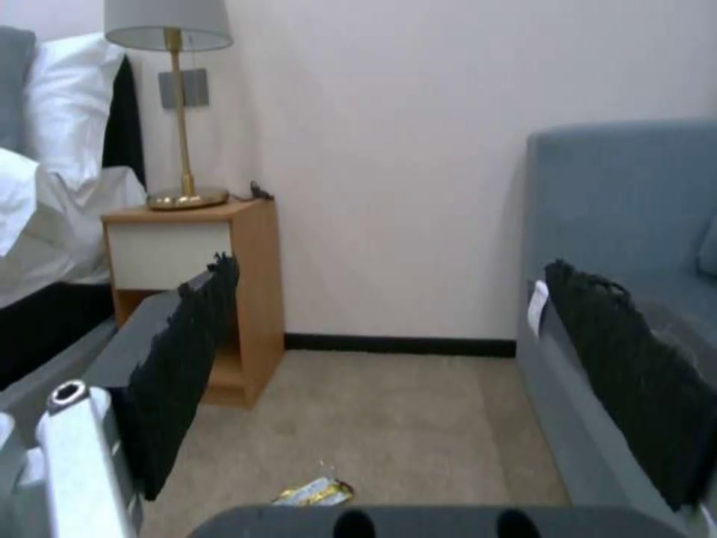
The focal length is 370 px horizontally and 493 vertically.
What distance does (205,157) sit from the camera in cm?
128.9

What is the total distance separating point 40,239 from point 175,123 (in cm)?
58.2

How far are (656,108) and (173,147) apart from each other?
1.560 metres

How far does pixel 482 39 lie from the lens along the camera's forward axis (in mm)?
1091

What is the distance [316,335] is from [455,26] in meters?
0.902

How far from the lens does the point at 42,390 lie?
0.844m

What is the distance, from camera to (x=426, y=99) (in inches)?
45.15

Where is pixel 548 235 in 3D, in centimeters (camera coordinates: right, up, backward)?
(53.3, 6.9, -100.7)

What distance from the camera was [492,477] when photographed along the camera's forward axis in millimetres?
821

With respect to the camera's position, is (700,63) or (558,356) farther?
(700,63)

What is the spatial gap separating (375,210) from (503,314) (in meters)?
0.514

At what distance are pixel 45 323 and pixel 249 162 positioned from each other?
2.195ft

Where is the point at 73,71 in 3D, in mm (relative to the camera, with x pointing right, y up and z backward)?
(-889, 461, -1118)

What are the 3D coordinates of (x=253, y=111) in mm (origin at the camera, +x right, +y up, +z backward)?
(-360, 404, -1237)

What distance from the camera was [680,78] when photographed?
1.029 meters

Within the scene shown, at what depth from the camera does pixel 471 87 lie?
112.0 centimetres

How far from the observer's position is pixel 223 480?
2.752ft

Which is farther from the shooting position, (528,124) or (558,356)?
(528,124)

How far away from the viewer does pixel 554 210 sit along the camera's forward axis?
998 millimetres

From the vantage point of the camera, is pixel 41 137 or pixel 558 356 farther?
pixel 41 137

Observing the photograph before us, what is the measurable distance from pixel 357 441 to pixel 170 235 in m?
0.653
